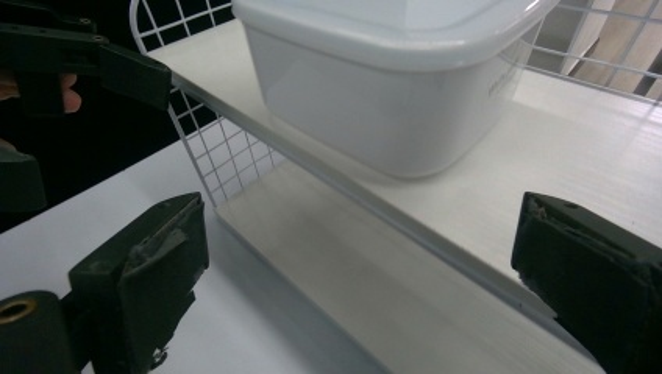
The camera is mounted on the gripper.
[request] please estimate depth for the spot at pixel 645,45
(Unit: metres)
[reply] 1.677 m
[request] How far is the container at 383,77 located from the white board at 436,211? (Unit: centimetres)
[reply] 6.2 cm
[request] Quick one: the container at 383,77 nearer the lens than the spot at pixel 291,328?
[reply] yes
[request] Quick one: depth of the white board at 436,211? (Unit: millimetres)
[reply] 149 mm
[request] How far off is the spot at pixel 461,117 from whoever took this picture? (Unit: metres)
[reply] 0.140 m
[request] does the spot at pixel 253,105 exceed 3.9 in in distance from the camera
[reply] yes
